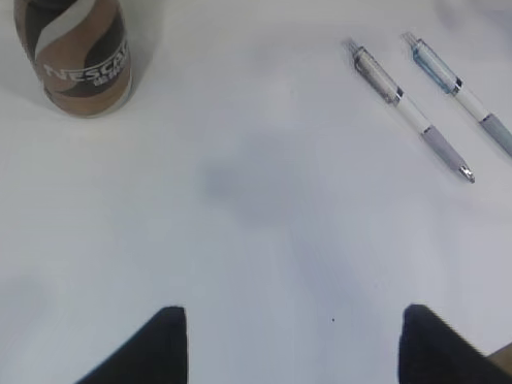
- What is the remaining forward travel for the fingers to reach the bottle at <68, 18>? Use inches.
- Something like 6.6 in.
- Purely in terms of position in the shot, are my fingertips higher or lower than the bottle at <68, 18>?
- In the shot, the fingertips appear lower than the bottle at <68, 18>.
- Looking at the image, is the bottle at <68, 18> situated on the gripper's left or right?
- Easy: left.
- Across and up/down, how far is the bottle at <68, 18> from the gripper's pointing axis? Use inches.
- Shift 4.3 in left and 2.8 in up.
